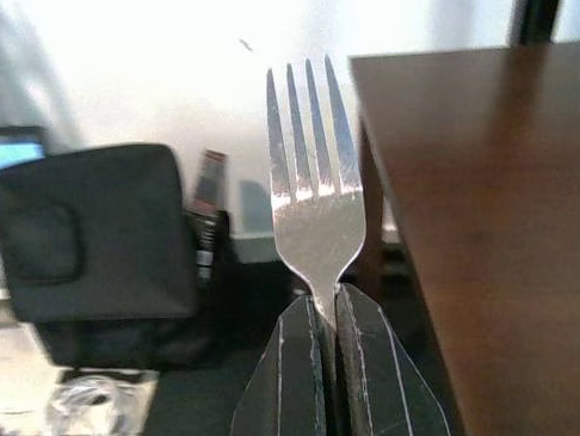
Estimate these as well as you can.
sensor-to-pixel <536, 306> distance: 26.4 cm
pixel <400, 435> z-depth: 6.6 cm
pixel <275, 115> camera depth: 15.1 cm
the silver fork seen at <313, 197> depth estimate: 12.7 cm
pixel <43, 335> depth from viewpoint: 103.5 cm
